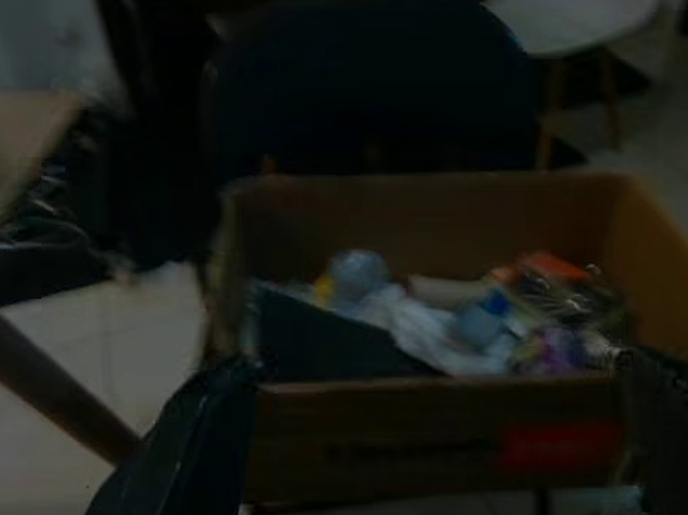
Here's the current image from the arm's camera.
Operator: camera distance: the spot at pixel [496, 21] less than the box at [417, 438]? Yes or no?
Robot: No
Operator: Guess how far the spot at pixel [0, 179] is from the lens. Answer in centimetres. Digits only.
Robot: 44.0
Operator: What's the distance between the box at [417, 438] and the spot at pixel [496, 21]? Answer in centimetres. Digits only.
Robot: 54.9
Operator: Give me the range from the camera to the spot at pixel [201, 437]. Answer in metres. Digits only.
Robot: 0.081
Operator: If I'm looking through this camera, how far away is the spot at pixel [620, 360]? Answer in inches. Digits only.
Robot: 4.3
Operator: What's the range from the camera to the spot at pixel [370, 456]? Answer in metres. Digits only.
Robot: 0.484
